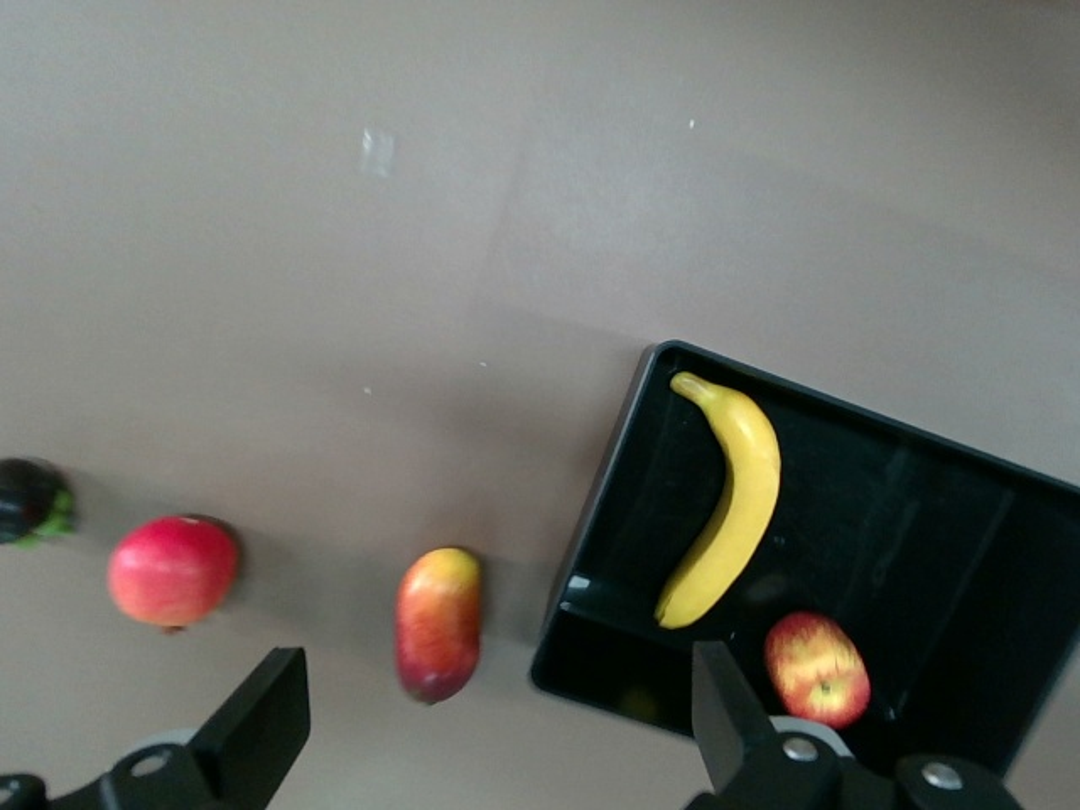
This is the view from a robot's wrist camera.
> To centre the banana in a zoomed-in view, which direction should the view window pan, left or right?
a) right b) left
a
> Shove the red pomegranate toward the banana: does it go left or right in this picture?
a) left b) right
b
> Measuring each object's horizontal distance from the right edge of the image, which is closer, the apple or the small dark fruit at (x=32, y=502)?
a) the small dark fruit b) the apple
b
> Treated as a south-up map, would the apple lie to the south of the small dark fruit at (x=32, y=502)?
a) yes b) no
b
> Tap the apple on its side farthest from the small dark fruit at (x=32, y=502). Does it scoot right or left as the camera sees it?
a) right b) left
b
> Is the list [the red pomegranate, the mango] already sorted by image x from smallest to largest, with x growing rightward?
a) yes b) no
a
